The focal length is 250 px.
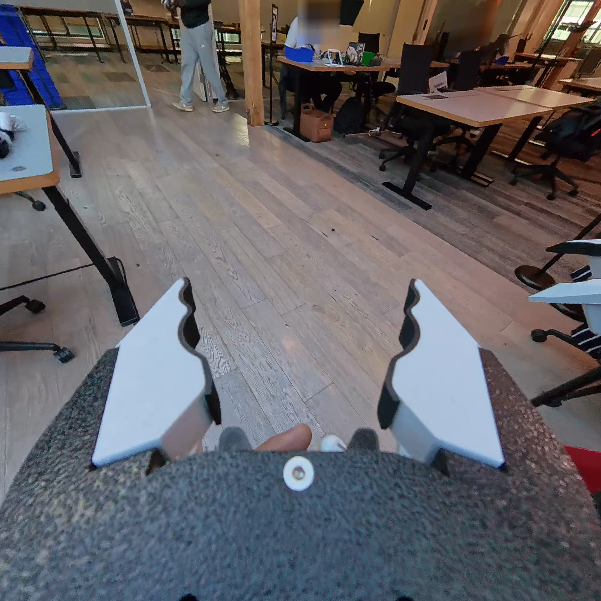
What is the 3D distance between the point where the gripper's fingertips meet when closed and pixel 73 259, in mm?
2001

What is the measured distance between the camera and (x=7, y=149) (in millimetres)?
754

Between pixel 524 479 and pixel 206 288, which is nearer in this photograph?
pixel 524 479

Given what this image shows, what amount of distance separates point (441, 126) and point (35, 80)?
16.707ft

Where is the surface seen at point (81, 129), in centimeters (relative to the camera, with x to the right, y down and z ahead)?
(-259.3, -202.5, 298.6)

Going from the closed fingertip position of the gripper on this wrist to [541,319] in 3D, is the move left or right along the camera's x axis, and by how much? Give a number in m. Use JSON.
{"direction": "right", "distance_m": 1.462}

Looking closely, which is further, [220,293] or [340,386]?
[220,293]

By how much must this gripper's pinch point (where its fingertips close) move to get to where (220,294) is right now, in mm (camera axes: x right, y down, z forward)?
(-462, -19, 1309)

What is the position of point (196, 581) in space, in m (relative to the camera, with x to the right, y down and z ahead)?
(-0.016, 0.042, 0.038)

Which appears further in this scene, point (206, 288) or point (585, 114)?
point (585, 114)

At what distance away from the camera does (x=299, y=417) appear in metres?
1.05

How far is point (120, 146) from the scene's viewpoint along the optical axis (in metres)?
2.74

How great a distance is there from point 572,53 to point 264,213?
6.47 meters

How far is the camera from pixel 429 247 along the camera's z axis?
1.94 meters

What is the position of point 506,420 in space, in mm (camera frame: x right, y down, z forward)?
(52, 30, 64)

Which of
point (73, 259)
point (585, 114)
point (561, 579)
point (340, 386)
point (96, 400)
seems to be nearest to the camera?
point (561, 579)

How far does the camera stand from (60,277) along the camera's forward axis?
1.45 meters

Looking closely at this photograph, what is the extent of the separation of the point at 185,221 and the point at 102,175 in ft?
3.73

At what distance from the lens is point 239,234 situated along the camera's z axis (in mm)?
1857

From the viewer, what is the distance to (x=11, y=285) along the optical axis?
1.38m

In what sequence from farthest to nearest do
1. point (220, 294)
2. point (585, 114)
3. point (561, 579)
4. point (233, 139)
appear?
point (233, 139) > point (585, 114) > point (220, 294) > point (561, 579)

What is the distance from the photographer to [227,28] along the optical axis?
390.0 cm

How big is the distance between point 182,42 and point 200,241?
3.37 meters

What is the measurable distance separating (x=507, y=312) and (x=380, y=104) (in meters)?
4.67

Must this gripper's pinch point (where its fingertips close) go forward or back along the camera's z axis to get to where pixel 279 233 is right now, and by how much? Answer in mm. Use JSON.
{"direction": "forward", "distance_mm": 1753}

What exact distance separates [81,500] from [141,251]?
1921mm

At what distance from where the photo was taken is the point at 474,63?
2.94 metres
